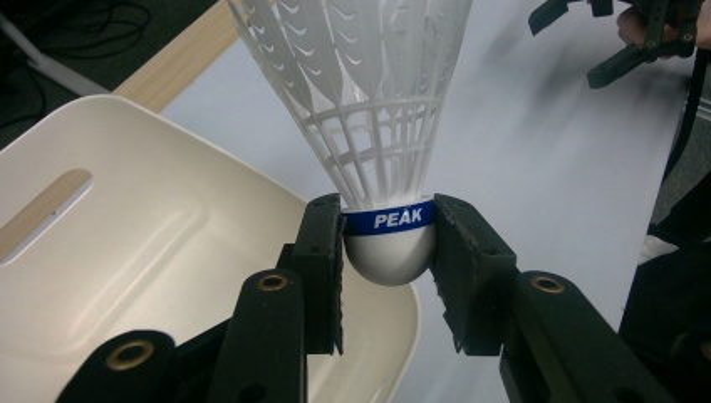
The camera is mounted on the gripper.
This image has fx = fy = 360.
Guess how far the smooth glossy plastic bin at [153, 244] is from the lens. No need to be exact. 0.33 m
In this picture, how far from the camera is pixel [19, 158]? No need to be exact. 0.22 m
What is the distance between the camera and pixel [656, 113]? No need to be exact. 0.40 m
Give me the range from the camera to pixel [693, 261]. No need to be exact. 0.38 m
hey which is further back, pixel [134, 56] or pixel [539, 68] pixel [134, 56]
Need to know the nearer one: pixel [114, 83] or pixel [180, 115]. pixel [180, 115]
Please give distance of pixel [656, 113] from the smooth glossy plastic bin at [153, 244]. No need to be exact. 0.54 m
